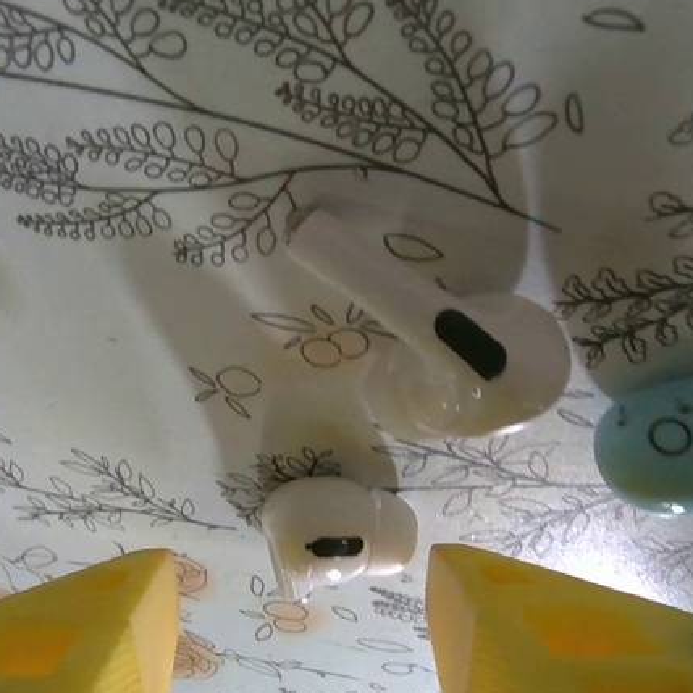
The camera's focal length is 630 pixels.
After turning the picture upside down, would the smaller earbud at (336, 540) end up nearer the bottom edge than the glossy stemmed white earbud at (440, 349)?

no

When rendering a z-buffer whose values increase with distance from the camera, which has the smaller value, the smaller earbud at (336, 540) or the glossy stemmed white earbud at (440, 349)?

the glossy stemmed white earbud

With y growing downward, would a filter keeping objects whose y is greater than the y of the glossy stemmed white earbud at (440, 349) keep the smaller earbud at (336, 540)?

yes

